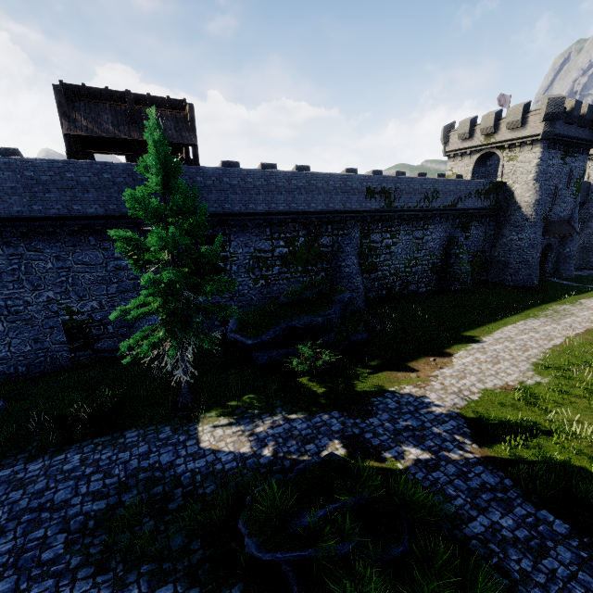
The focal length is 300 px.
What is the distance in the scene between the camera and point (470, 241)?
30688 millimetres

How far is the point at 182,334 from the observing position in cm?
1049

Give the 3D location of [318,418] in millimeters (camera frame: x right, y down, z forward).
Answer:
(828, 4636, 11281)

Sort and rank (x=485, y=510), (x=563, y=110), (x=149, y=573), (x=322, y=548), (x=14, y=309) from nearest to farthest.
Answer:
(x=322, y=548)
(x=149, y=573)
(x=485, y=510)
(x=14, y=309)
(x=563, y=110)

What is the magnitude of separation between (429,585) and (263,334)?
11.2 m

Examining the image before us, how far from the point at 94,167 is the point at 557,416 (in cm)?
2280

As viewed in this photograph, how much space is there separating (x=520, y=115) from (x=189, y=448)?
37460 millimetres

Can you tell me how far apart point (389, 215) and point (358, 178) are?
4.78 m

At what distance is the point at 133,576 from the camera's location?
6.64 meters

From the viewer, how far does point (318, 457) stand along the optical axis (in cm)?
955

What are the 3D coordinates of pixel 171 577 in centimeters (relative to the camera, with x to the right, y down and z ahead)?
(-281, 633, 668)

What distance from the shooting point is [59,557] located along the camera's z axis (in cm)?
705

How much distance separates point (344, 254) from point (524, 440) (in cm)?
1558

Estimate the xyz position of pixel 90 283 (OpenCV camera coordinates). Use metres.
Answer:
(-11.16, -0.68, 16.05)

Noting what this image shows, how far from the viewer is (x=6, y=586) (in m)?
6.46

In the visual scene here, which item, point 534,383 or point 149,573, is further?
point 534,383

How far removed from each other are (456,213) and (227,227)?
72.2 ft

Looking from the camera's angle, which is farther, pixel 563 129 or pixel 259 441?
pixel 563 129

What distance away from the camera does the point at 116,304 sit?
1686 centimetres

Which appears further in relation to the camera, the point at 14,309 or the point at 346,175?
the point at 346,175

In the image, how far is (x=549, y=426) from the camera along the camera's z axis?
1080 cm

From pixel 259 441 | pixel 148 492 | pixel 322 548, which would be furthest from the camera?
pixel 259 441

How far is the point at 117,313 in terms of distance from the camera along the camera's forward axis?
945cm
